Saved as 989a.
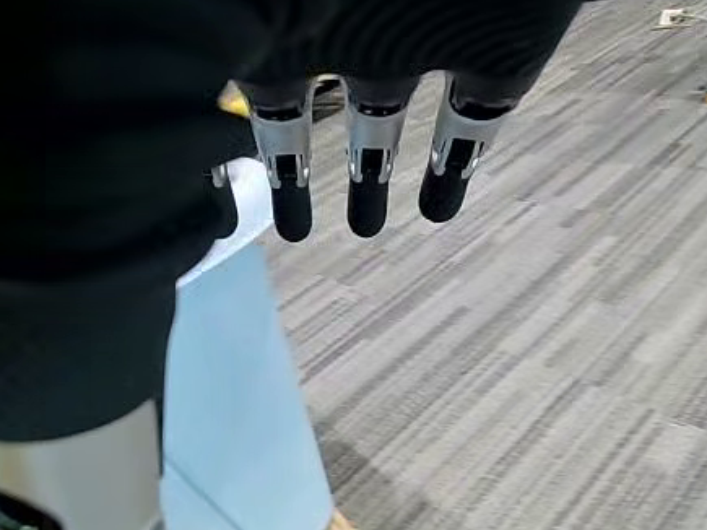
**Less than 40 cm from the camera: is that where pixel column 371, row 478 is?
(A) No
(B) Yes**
(A) No

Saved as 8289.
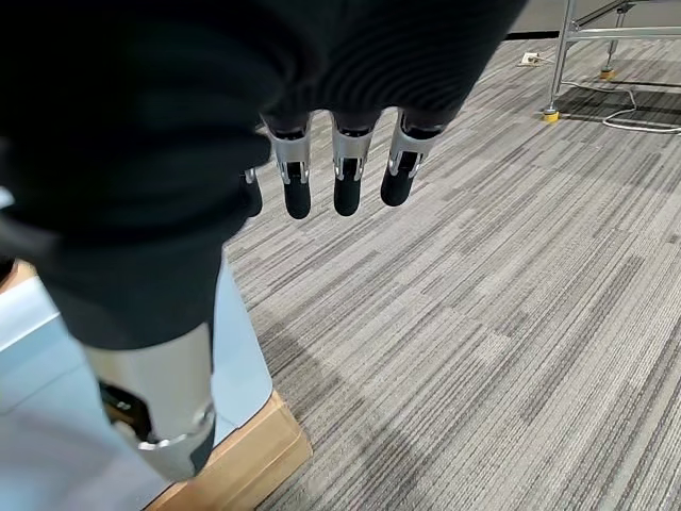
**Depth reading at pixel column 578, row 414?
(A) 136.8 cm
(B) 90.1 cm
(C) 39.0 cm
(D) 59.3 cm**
(D) 59.3 cm

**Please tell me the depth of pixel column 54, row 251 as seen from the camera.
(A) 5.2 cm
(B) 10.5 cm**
(A) 5.2 cm

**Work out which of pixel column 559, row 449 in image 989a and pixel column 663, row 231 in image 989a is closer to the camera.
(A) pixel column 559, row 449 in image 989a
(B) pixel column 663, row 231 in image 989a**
(A) pixel column 559, row 449 in image 989a

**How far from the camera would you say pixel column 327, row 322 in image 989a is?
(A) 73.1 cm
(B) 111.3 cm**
(B) 111.3 cm

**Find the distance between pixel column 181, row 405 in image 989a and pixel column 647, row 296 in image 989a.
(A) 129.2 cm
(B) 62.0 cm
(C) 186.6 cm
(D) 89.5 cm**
(D) 89.5 cm

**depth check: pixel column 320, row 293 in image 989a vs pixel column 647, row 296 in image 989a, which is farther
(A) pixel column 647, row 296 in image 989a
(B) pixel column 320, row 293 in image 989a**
(B) pixel column 320, row 293 in image 989a

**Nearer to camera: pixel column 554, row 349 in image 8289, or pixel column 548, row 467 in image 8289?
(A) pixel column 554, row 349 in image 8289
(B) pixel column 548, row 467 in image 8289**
(B) pixel column 548, row 467 in image 8289

